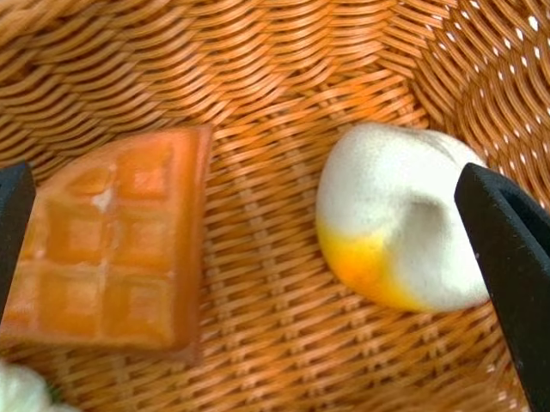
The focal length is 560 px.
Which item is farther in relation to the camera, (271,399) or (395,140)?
(271,399)

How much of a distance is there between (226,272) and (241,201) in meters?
0.030

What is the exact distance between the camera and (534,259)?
0.313ft

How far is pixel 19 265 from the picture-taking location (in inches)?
7.44

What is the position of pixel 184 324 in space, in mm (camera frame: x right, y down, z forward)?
(-32, 41, 192)

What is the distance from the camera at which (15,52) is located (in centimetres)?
16.5

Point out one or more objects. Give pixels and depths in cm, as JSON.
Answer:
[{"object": "waffle slice", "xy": [103, 245], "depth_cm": 18.9}, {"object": "cream bun", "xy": [395, 220], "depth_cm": 19.5}]

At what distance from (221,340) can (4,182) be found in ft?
0.451

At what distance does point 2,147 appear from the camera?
0.661 feet

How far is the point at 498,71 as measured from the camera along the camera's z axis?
7.55 inches

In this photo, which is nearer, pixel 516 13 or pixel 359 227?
pixel 516 13

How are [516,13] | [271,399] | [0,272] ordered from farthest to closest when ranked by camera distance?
[271,399] > [516,13] > [0,272]

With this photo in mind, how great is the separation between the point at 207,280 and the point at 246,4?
4.20 inches

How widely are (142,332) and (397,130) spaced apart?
112 millimetres

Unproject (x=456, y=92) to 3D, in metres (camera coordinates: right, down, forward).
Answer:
(0.065, -0.041, 0.213)

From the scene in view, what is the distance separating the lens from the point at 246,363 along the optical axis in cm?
22.2

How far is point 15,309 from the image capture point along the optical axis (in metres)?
0.188

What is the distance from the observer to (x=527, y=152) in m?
0.192
